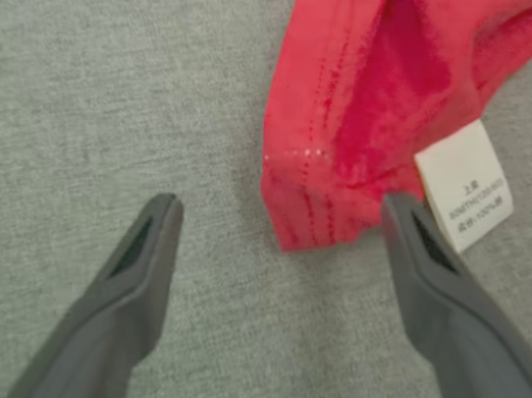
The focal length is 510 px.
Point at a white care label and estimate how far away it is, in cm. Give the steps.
Pixel: (465, 184)
Edge pixels: (443, 139), (485, 234)
Apparent size = √((485 − 443)² + (234 − 139)²) = 104 px
Physical size ≈ 3.0 cm
Distance = focal length × physical size / apparent size = 510 × 3.0 / 104 = 14.7 cm
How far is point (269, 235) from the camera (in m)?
0.13
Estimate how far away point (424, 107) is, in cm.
13.6
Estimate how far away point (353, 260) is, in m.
0.13
